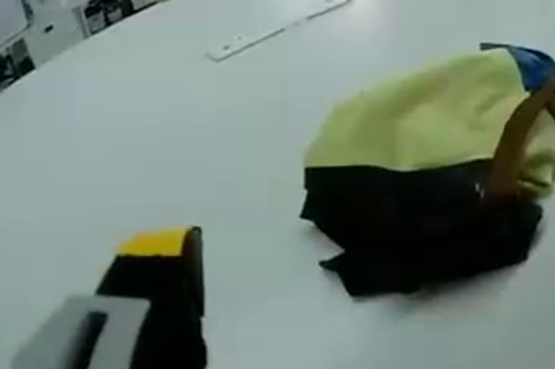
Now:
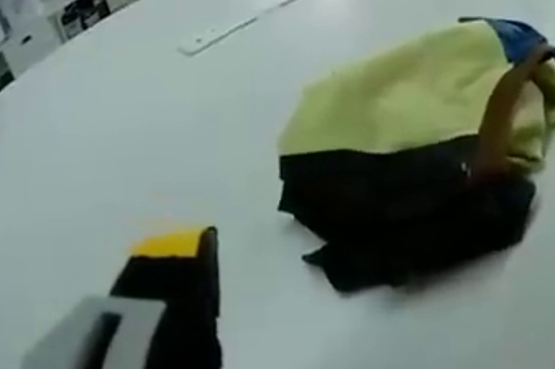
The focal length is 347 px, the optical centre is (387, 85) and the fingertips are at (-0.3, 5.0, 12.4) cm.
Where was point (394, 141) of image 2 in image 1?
[416, 161]
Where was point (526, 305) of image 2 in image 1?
[532, 318]
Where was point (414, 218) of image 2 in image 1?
[429, 233]
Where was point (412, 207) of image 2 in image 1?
[428, 223]
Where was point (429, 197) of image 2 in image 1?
[444, 215]
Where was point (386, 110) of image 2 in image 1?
[409, 131]
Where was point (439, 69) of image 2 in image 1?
[460, 94]
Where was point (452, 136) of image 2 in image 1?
[468, 159]
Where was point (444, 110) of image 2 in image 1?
[462, 134]
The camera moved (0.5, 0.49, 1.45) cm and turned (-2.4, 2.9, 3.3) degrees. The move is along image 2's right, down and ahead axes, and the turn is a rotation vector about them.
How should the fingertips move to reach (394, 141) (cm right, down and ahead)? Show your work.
Match in image 1: (416, 161)
Lens distortion: small
Corrected for the turn = (416, 161) rotated by (2.4, -2.9, -3.3) degrees = (402, 144)
Disparity in x = 402 - 394 = 8 px, too small to triangulate
Depth by eye ≈ 21.6 cm
Right of the camera = (x - centre x) · depth / focal length = (394 - 387) · 21.6 / 347 = 0.4 cm
Down from the camera = (y - centre y) · depth / focal length = (141 - 85) · 21.6 / 347 = 3.5 cm
Offset = (right, down, depth) - fingertips = (0.4, 3.5, 21.6) - (-0.3, 5.0, 12.4) = (0.7, -1.5, 9.2) cm
Between the fingers? no
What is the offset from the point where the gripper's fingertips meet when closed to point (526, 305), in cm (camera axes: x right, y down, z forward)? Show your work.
Match in image 1: (532, 318)
Lens distortion: too large to triangulate
Depth by eye ≈ 15.7 cm
Right of the camera ≈ 7.9 cm
Down from the camera ≈ 12.7 cm
Offset = (right, down, depth) - fingertips = (7.9, 12.7, 15.7) - (-0.3, 5.0, 12.4) = (8.2, 7.7, 3.3) cm
Between the fingers? no
